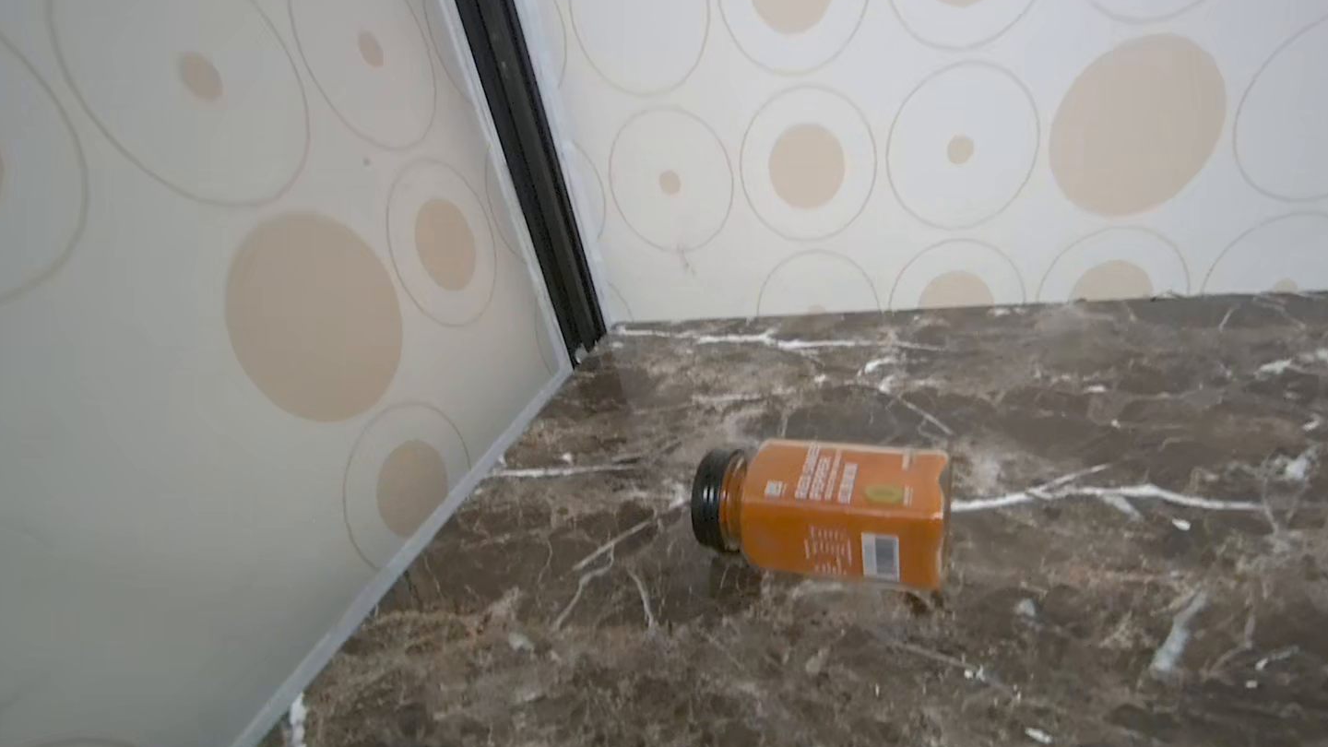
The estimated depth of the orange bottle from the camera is 243 millimetres.
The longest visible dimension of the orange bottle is 106 millimetres.
